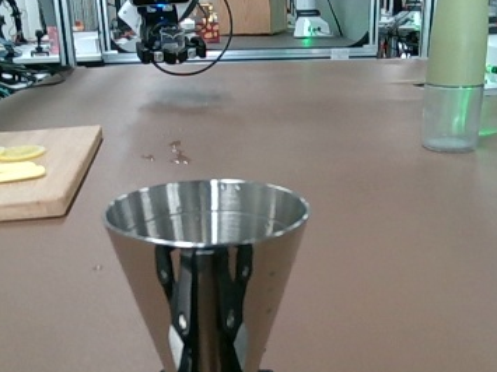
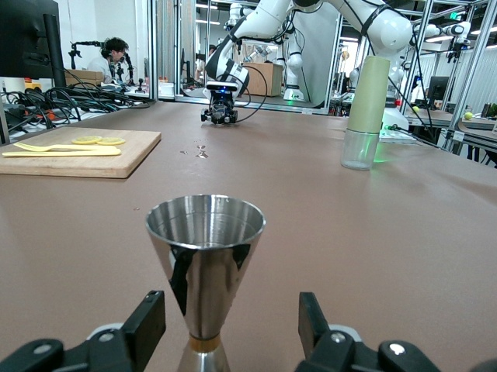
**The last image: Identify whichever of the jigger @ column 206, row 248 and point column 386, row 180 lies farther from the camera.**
Point column 386, row 180

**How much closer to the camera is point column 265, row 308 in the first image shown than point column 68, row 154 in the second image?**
38.3 centimetres

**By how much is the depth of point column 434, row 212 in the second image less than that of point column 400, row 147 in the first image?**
25.9 centimetres

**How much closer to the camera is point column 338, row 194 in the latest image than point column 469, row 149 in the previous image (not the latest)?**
19.5 centimetres

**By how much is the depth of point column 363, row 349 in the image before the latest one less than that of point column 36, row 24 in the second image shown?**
81.4 centimetres

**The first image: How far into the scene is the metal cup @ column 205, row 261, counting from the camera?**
11.5 centimetres

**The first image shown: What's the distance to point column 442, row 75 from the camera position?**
67.5 centimetres

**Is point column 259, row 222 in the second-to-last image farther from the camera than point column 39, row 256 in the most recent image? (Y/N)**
N

